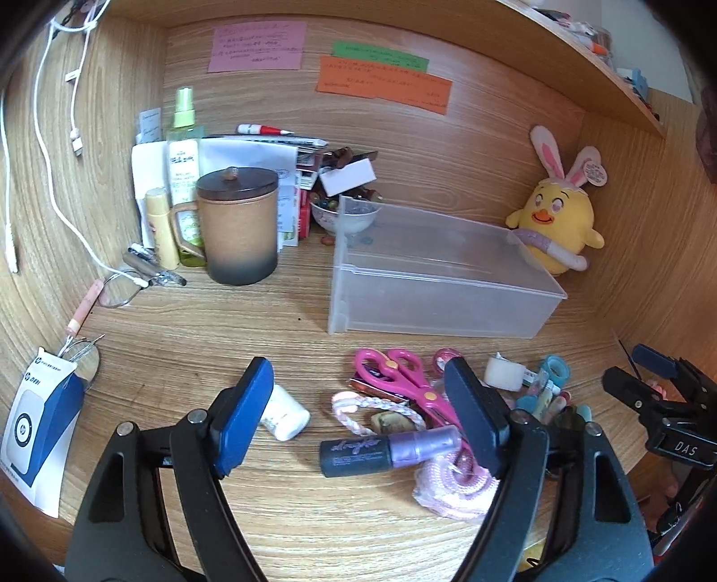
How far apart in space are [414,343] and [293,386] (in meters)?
0.12

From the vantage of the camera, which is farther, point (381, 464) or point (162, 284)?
point (162, 284)

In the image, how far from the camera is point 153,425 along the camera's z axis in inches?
5.84

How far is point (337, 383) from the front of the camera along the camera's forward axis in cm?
21.6

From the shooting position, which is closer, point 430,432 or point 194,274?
point 430,432

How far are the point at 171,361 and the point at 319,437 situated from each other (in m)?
0.15

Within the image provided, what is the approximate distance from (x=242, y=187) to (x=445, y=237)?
0.27 meters

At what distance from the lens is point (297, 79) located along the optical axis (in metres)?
0.32

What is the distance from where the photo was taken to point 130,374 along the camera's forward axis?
0.17m

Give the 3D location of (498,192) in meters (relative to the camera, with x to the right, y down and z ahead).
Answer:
(0.272, -0.188, 0.464)

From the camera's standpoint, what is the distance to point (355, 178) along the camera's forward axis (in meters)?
0.36

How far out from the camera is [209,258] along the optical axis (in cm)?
26.8

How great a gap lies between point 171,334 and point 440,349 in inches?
10.21

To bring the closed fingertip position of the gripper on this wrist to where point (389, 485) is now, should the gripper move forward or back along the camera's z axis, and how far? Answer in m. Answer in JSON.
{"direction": "forward", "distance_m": 0.023}

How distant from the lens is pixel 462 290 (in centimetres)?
23.2

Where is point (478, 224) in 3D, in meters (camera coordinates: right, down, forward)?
(0.171, -0.092, 0.359)

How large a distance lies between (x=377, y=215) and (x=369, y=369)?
21.1 centimetres

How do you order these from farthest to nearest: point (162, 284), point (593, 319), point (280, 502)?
point (593, 319)
point (162, 284)
point (280, 502)

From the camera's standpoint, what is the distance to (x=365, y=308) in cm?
24.4

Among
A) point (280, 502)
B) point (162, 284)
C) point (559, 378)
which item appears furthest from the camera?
point (162, 284)

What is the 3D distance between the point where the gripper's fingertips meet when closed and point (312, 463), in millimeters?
95

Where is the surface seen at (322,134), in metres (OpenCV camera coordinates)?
(-0.056, -0.242, 0.377)

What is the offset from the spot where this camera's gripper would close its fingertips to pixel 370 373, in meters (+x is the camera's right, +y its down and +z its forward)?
(0.010, 0.034, 0.088)

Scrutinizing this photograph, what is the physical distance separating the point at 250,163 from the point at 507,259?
1.212 feet

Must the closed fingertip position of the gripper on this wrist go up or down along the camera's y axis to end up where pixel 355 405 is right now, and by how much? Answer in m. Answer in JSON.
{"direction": "down", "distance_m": 0.052}

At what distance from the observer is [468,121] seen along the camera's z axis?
0.38 meters

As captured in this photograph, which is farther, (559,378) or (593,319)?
(593,319)
